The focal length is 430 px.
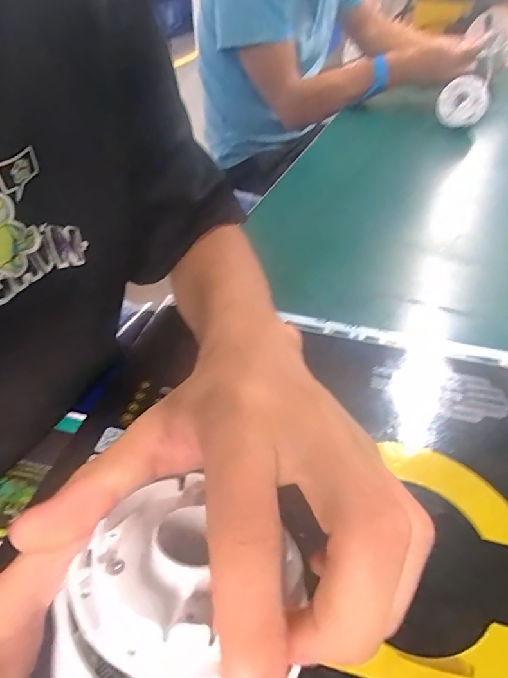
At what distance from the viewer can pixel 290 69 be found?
0.859 m

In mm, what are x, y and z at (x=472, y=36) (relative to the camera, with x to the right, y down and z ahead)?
(462, -640, 911)

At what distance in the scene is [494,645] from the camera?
0.218 meters

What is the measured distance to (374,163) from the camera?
89.7cm

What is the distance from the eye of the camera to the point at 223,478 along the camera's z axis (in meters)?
0.121

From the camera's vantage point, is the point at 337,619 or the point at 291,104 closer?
the point at 337,619

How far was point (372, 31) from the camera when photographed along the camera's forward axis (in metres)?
0.993

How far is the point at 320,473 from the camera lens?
113 mm

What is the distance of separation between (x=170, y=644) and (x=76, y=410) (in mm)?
245

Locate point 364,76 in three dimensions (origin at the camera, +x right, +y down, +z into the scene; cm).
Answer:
(21.0, -50.0, 82.1)

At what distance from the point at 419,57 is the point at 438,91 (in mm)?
117

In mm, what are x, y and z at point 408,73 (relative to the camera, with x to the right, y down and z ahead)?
(296, -507, 823)

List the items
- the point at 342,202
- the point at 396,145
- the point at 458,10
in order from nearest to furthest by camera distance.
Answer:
the point at 396,145, the point at 342,202, the point at 458,10

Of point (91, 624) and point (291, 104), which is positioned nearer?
point (91, 624)

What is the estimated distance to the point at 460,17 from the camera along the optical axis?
3.542 feet

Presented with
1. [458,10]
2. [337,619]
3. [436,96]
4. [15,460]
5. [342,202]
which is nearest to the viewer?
[337,619]

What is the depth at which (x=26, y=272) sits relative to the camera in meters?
0.253

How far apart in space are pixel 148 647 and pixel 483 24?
1161 mm

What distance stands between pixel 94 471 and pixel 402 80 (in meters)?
0.943

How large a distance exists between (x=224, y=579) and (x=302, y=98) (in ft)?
3.119

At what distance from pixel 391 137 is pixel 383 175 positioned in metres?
0.072

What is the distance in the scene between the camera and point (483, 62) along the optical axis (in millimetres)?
819

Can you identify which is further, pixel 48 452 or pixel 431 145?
pixel 431 145
